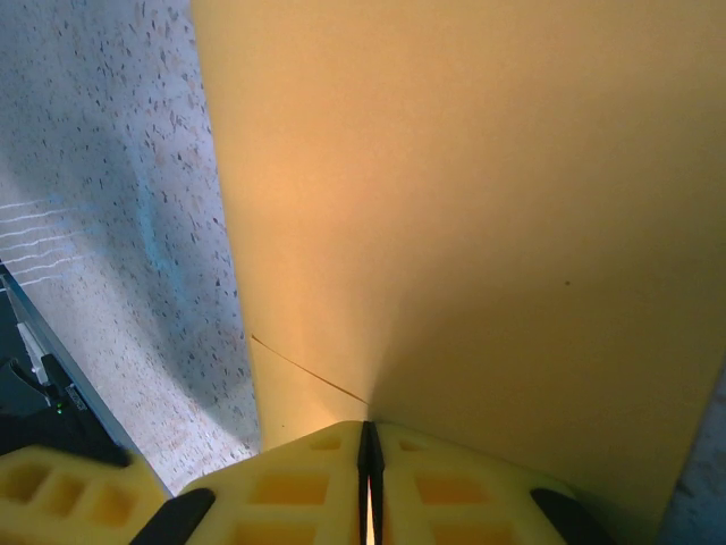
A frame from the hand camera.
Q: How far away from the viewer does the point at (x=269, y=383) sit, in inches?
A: around 4.8 inches
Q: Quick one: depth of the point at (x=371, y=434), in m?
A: around 0.081 metres
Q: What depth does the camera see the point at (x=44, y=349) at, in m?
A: around 0.500 metres
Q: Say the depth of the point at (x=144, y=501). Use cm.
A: around 11.7 centimetres
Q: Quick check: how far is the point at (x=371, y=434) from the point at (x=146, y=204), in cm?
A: around 11.0 centimetres
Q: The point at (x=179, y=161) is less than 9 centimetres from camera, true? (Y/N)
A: N
